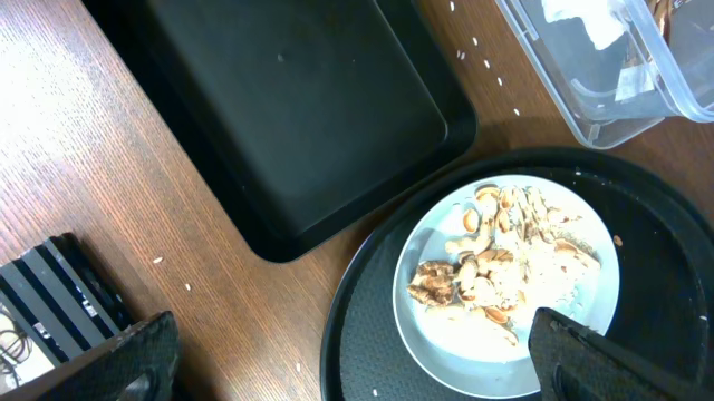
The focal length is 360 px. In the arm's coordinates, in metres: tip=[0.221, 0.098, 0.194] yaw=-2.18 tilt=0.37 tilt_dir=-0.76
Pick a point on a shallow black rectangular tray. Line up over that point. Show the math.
Shallow black rectangular tray: pixel (304, 89)
Going straight down, the gripper lands at: (342, 223)
Offset right in the picture ≈ -0.031 m
Offset up in the picture ≈ 0.104 m
Picture right, in the arm's axes = (cos(yaw), sin(yaw)) = (cos(-2.18), sin(-2.18)) = (-0.572, -0.820)
Picture up, in the arm's axes = (-sin(yaw), cos(yaw)) = (0.820, -0.572)
Move = offset right × picture right + offset up × picture up = -0.031 × (-0.572, -0.820) + 0.104 × (0.820, -0.572) = (0.103, -0.034) m
Target = tip + move = (0.221, 0.098) + (0.103, -0.034) = (0.324, 0.064) m
Distance to move = √(0.103² + (-0.034)²) = 0.108 m
Lined up already (within 0.02 m)? 0.108 ≥ 0.02, so no
